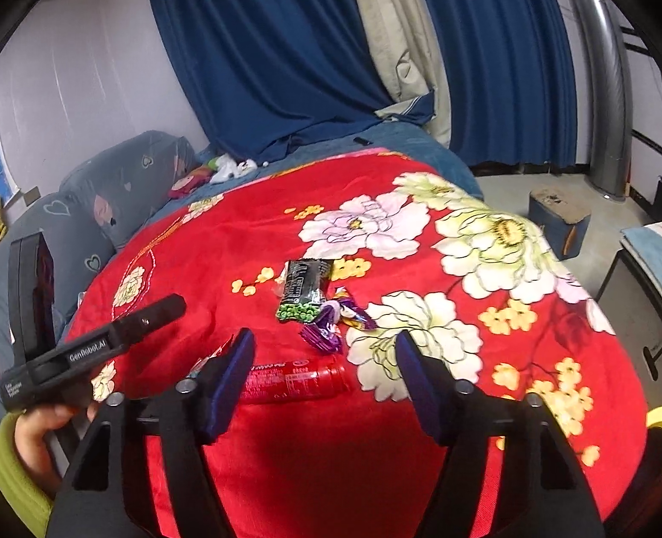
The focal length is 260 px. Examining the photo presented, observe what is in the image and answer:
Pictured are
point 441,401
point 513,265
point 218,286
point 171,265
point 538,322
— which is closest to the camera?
point 441,401

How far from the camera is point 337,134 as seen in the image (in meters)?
1.260

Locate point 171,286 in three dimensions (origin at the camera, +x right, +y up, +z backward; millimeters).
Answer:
(-240, -26, -342)

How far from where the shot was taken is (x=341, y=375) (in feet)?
0.548

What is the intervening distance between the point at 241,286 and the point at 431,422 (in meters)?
0.262

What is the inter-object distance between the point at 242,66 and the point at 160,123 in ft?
2.465

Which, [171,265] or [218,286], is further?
[171,265]

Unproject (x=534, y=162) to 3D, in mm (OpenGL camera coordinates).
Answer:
(1506, 778, -1371)

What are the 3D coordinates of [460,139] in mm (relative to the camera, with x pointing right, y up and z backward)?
(842, 840, -1400)

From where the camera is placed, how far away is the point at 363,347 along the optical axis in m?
0.205

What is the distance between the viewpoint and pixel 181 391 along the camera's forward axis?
0.067 meters

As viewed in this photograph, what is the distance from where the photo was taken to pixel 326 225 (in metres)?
0.361

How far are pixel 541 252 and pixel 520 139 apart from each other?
176.5 cm

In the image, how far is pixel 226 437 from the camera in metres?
0.160

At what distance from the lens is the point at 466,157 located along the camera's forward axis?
147.5cm

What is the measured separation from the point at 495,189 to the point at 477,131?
39.9cm

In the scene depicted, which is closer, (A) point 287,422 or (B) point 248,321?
(A) point 287,422

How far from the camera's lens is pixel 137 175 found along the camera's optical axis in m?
1.114

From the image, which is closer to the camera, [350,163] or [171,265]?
[171,265]

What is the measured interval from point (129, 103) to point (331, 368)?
85.40 inches

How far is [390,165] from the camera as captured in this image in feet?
1.488

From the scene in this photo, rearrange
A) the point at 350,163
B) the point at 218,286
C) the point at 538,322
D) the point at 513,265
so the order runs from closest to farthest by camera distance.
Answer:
1. the point at 538,322
2. the point at 513,265
3. the point at 218,286
4. the point at 350,163

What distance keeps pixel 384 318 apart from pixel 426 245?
0.100 m
